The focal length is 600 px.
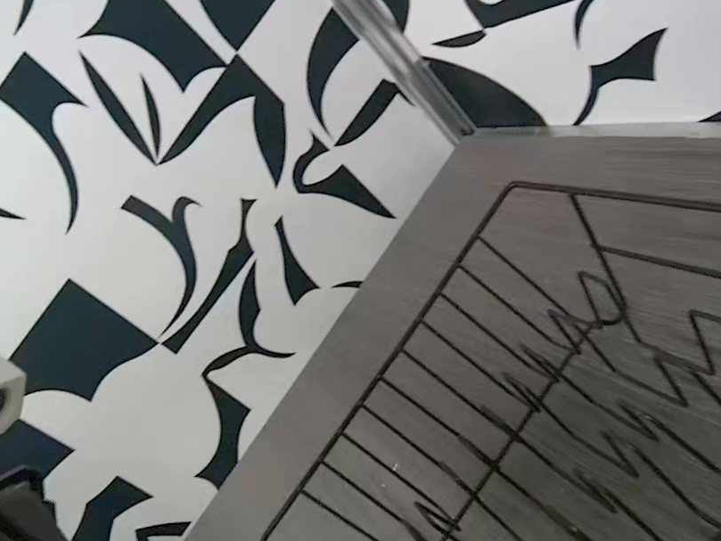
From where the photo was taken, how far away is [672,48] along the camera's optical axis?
0.55 metres

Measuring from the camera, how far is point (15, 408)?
27.8 cm

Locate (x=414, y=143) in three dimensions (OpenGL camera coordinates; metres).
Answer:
(0.071, 0.170, -0.876)

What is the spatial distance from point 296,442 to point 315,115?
397 millimetres

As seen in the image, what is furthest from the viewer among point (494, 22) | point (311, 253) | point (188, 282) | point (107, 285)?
point (311, 253)

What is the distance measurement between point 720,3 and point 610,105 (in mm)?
174

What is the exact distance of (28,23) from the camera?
626 millimetres

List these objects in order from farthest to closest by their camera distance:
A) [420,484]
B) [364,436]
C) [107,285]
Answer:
[107,285] > [364,436] > [420,484]

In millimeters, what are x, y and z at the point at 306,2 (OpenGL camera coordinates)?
(-74, 318, -767)

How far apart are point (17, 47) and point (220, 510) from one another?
552 millimetres

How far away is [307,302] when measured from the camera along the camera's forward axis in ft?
2.77

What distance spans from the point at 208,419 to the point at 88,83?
0.43m

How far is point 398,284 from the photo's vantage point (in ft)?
2.40

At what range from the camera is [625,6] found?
1.781 feet

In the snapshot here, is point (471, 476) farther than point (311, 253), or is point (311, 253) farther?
point (311, 253)

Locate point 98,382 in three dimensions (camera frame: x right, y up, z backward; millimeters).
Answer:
(-335, -134, -725)

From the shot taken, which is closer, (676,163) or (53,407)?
(676,163)

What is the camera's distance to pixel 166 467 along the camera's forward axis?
0.79 metres

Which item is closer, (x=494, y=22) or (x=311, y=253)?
(x=494, y=22)

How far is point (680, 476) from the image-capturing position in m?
0.39

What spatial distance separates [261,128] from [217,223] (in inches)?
5.03

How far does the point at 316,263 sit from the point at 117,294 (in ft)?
0.89

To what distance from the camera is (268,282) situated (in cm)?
81.2
